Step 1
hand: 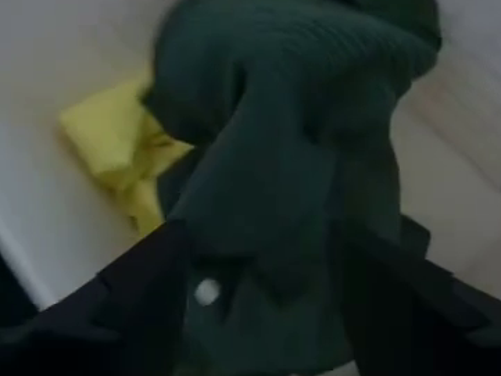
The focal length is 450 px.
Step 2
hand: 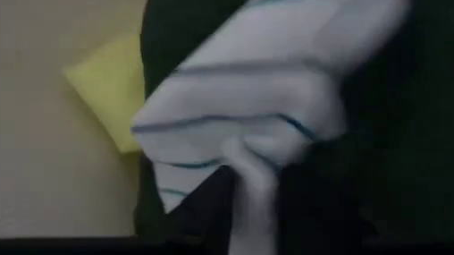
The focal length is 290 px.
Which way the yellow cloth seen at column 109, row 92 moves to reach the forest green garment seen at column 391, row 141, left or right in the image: right.
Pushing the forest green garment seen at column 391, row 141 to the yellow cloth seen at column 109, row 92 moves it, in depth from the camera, farther
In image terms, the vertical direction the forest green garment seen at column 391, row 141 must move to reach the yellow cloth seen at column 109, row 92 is up.
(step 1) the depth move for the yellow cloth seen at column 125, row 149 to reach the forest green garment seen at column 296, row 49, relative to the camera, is closer
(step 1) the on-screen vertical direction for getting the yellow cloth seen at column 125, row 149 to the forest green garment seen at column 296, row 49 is up
